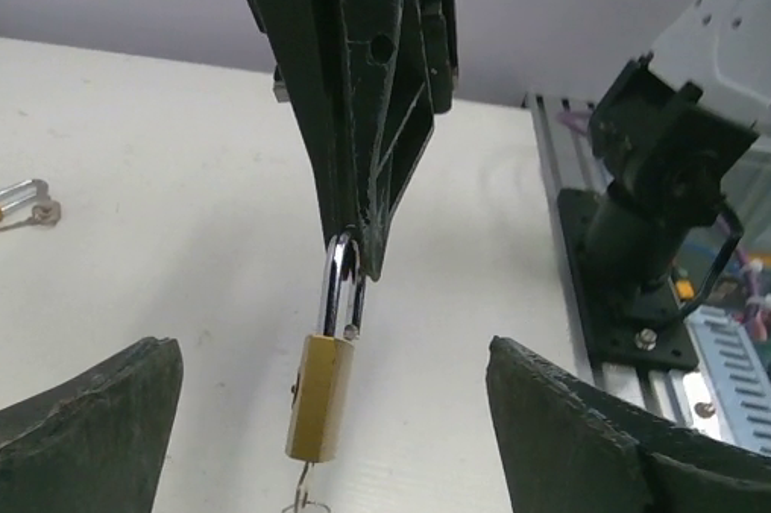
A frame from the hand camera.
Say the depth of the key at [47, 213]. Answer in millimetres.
Around 449 millimetres.
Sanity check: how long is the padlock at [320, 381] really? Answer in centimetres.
7.9 centimetres.
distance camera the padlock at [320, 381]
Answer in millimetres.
Around 186 millimetres.
